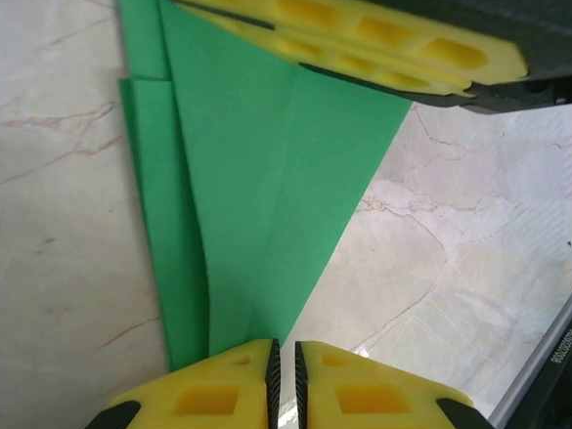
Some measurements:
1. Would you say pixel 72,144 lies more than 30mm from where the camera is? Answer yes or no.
yes
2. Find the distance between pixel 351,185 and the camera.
110mm
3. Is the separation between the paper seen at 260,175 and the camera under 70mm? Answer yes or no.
no
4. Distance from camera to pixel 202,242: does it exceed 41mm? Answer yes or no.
yes
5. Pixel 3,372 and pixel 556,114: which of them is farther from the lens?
pixel 556,114
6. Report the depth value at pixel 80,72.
65mm
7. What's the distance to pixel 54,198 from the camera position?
64mm
